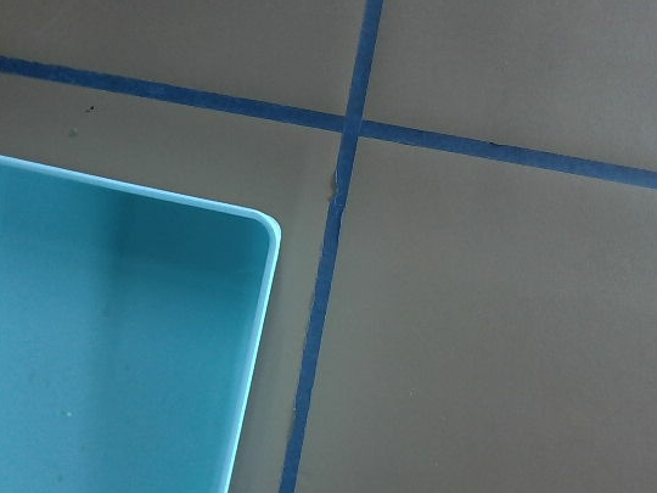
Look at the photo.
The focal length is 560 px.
Tell me the distance from the viewpoint to the spot at pixel x=441, y=3.
Options: 0.185 metres | 0.341 metres | 0.627 metres | 0.101 metres
0.341 metres
Tell me the distance from the viewpoint to the spot at pixel x=577, y=336.
Options: 0.358 metres | 0.686 metres
0.358 metres
Tell me the distance from the viewpoint to the spot at pixel x=135, y=455.
Options: 0.092 metres | 0.046 metres | 0.184 metres | 0.370 metres
0.370 metres
Tell me the distance from the viewpoint to the spot at pixel x=624, y=40.
Options: 0.170 metres | 0.340 metres
0.340 metres
Tell me the distance from the viewpoint to the spot at pixel x=493, y=217.
Options: 0.176 metres | 0.352 metres | 0.705 metres
0.352 metres
Tell me the distance from the viewpoint to the spot at pixel x=162, y=214.
Options: 0.355 metres | 0.523 metres
0.355 metres
Please verify whether the lens is less than 0.49 metres from the spot at pixel x=573, y=375.
Options: No | Yes
Yes
